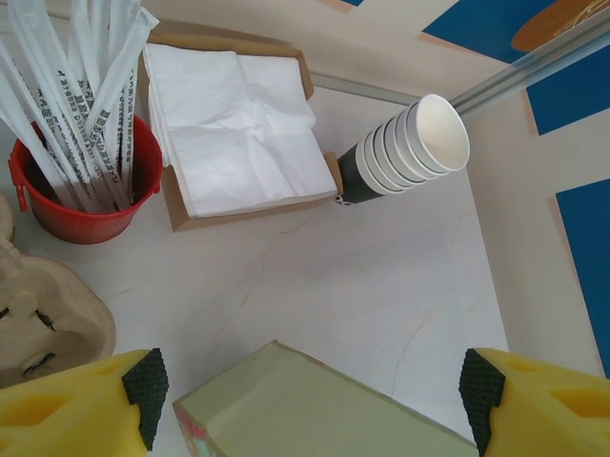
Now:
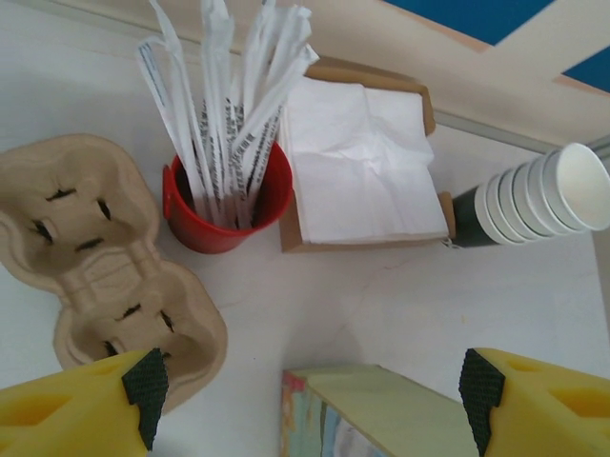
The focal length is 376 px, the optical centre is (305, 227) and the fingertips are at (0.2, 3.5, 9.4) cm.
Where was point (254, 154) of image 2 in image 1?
[116, 132]
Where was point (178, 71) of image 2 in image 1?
out of view
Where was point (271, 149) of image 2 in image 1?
[133, 124]
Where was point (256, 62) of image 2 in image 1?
[92, 29]
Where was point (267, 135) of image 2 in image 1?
[125, 110]
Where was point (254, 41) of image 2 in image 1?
[80, 5]
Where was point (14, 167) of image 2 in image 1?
out of view
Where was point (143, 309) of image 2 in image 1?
[13, 313]
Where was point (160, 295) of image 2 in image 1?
[32, 294]
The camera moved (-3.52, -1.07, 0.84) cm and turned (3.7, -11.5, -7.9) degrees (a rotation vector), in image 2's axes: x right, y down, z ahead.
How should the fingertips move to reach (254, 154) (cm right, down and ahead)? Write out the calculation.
Match in image 1: (116, 132)
Lens distortion: small
Without the rotation = (116, 132) rotated by (-3.7, 11.5, 7.9) degrees = (216, 145)
Disparity in x = 216 - 254 = -38 px
Pixels from centre = 216 - 305 = -89 px
Depth = (focal length · move right - pixels from centre · move ahead) / disparity = (376 · (-3.52) - (-89) · 0.84) / (-38) = (-1323.52 - (-74.76)) / (-38) = -1248.76 / (-38) = 32.9 cm
Right of the camera = (x - centre x) · depth / focal length = (254 - 305) · 32.9 / 376 = -4.5 cm
Down from the camera = (y - centre y) · depth / focal length = (154 - 227) · 32.9 / 376 = -6.4 cm
Offset = (right, down, depth) - fingertips = (-4.5, -6.4, 32.9) - (0.2, 3.5, 9.4) = (-4.7, -9.9, 23.5) cm
Between the fingers? no
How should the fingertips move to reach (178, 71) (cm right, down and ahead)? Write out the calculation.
Match in image 1: out of view, so can't triangulate
Estimated depth ≈ 22.2 cm
Right of the camera = (x - centre x) · depth / focal length = (178 - 305) · 22.2 / 376 = -7.5 cm
Down from the camera = (y - centre y) · depth / focal length = (71 - 227) · 22.2 / 376 = -9.2 cm
Offset = (right, down, depth) - fingertips = (-7.5, -9.2, 22.2) - (0.2, 3.5, 9.4) = (-7.7, -12.7, 12.8) cm
Between the fingers? no
